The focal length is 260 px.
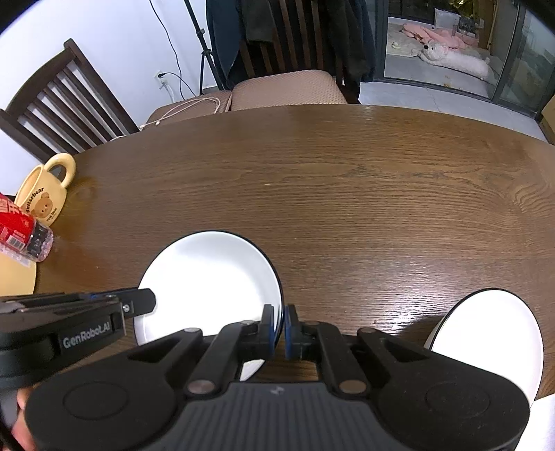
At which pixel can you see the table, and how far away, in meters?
[347,194], 0.249 meters

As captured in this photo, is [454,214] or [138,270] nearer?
[454,214]

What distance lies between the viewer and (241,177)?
0.28 m

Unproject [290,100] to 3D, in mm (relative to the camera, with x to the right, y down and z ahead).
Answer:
(40, -471, 708)

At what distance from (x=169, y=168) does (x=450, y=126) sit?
39.2 cm

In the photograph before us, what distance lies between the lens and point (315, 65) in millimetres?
774

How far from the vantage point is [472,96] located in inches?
51.58

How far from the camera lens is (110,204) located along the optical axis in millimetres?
309

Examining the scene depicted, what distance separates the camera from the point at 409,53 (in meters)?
1.59

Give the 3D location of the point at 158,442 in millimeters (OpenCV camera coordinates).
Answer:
(-23, 37, 35)

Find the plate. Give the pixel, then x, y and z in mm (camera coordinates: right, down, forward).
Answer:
(208, 277), at (-48, 19, 175)

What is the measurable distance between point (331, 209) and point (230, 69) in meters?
0.83

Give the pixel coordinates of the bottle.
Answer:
[24, 233]

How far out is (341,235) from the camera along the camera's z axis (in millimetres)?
233

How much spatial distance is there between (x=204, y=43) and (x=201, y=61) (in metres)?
0.12

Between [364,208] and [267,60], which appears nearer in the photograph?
[364,208]

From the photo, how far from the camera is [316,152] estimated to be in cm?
27.7

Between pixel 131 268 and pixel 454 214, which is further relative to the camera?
pixel 131 268

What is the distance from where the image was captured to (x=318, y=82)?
733 mm

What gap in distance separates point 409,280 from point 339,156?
0.15 m
